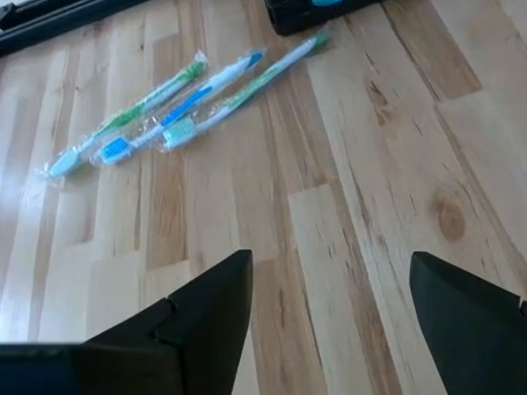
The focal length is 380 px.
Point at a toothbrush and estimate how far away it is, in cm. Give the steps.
Location: (121, 147)
Endpoints: (99, 161), (262, 57)
Span in pixels = √((262 - 99)² + (161 - 57)²) = 193 px
Actual span ≈ 18.9 cm
Depth = focal length × actual span / span in pixels = 380 × 18.9 / 193 = 37.2 cm
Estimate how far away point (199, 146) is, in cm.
34.8
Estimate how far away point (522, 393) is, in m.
0.061
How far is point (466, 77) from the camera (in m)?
0.310
